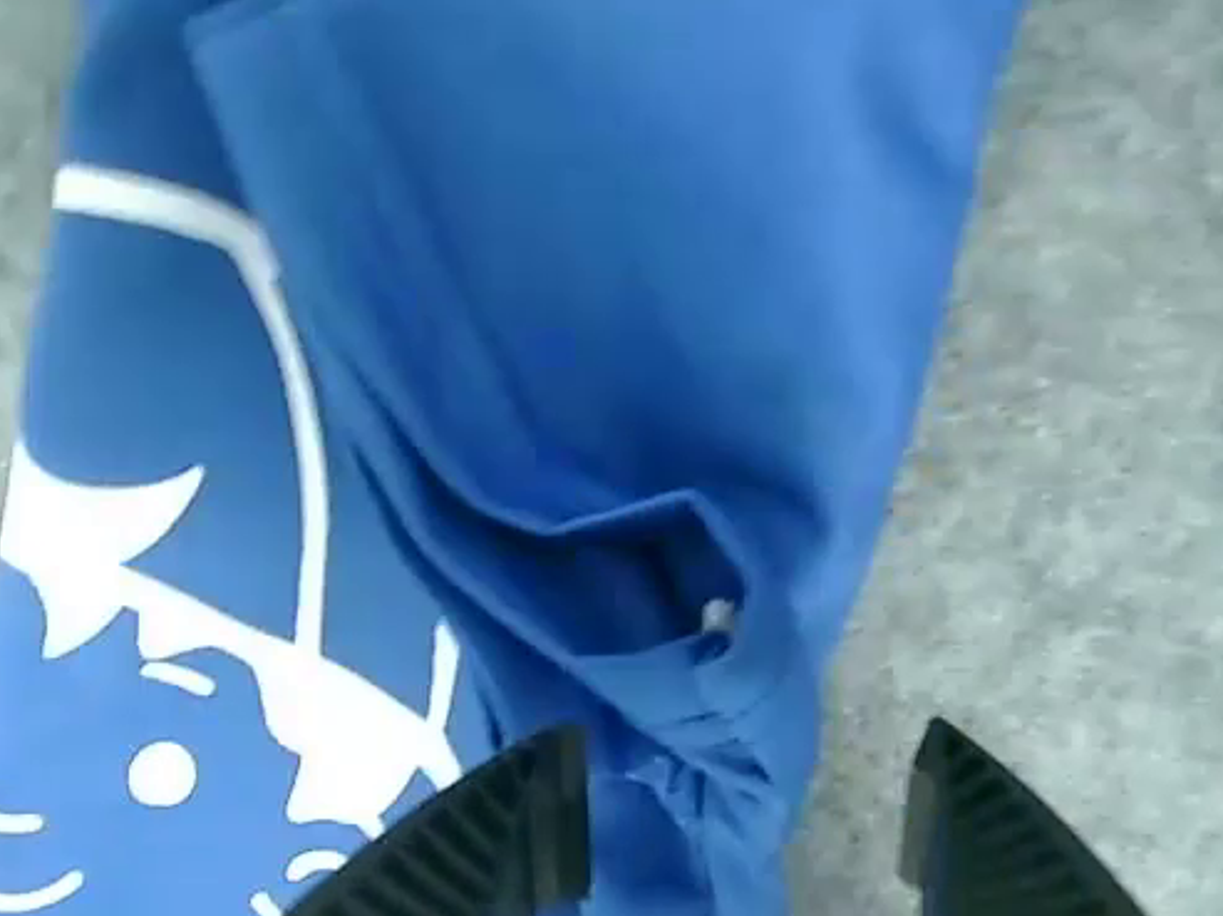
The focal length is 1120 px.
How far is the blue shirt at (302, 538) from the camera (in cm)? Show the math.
Actual size ~ 11.5 cm
Edge pixels: (9, 490), (839, 626)
Apparent size = sqrt((839 - 9)**2 + (626 - 490)**2) = 841 px
Depth = focal length * actual size / apparent size = 1120 * 11.5 / 841 = 15.3 cm
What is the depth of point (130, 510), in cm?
15.5
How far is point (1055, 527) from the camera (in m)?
0.169
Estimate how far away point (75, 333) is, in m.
0.147
